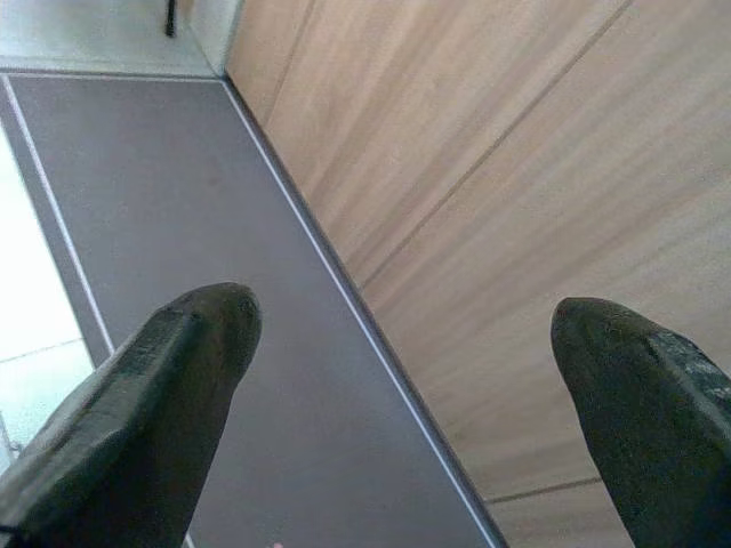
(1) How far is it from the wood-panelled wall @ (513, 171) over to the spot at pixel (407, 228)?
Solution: ~23.9 centimetres
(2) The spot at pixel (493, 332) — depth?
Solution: ~72.0 centimetres
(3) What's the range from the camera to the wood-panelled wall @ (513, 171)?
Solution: ~61.4 centimetres
